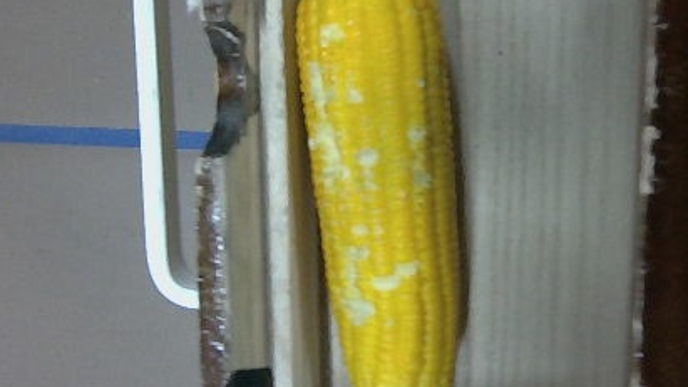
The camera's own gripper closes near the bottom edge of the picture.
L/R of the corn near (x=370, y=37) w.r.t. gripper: left
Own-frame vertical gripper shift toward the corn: up
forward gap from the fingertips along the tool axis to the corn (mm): 96
